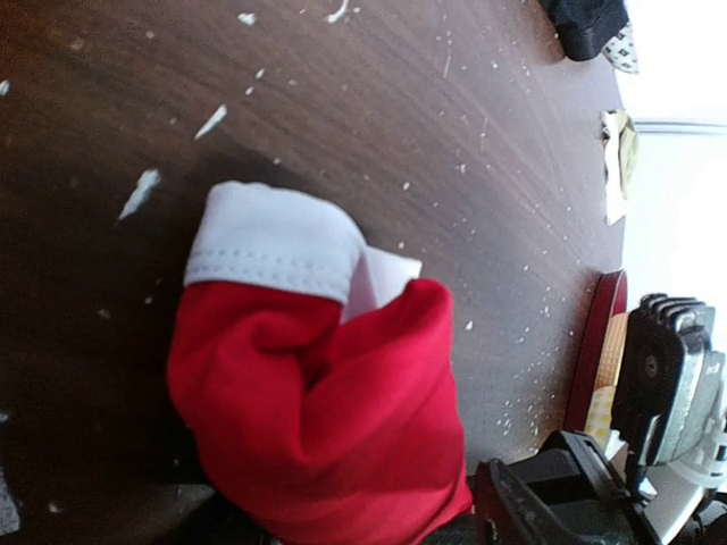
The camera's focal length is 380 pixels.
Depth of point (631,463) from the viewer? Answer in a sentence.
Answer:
In camera coordinates, point (631,463) has a depth of 11.0 cm.
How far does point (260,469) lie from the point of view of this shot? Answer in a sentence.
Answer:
The camera is separated from point (260,469) by 6.0 cm.
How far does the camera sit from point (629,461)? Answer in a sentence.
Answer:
Point (629,461) sits 11.0 cm from the camera.
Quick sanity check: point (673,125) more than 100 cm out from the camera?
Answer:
no
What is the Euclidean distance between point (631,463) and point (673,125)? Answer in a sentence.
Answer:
Taking depth into account, point (631,463) and point (673,125) are 86.8 cm apart.
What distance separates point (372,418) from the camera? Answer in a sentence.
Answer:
Point (372,418) is at a depth of 6.6 cm.
